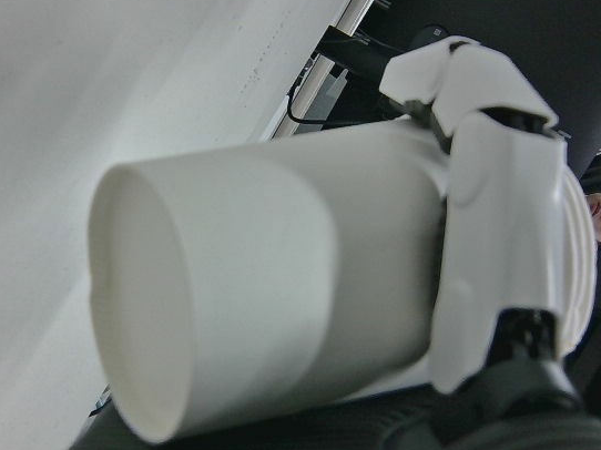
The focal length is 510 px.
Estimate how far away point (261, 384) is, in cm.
9.6
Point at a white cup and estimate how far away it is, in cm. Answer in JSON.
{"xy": [263, 279], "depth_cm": 9.4}
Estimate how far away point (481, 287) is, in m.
0.089
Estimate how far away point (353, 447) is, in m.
0.097
